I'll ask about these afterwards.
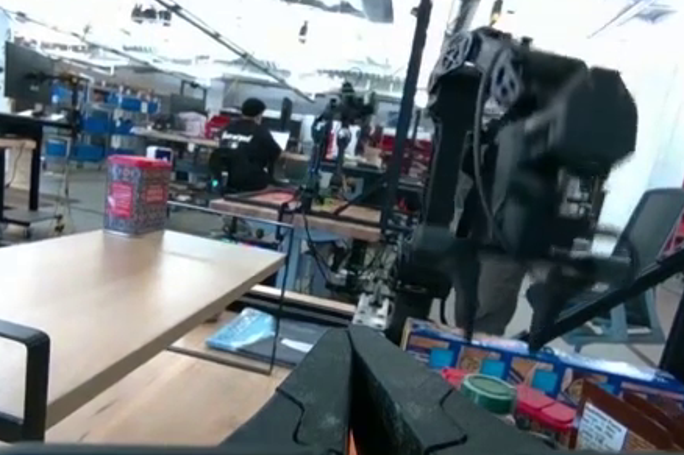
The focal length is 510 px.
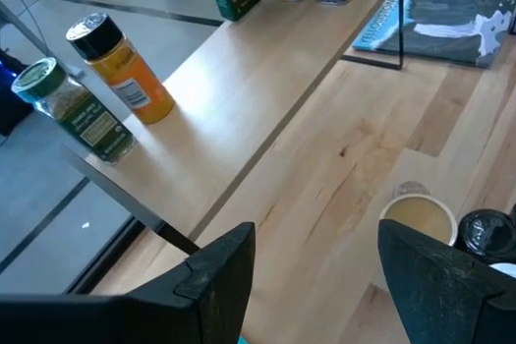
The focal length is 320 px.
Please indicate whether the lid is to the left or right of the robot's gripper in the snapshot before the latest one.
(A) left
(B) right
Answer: B
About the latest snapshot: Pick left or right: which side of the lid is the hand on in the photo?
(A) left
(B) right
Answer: B
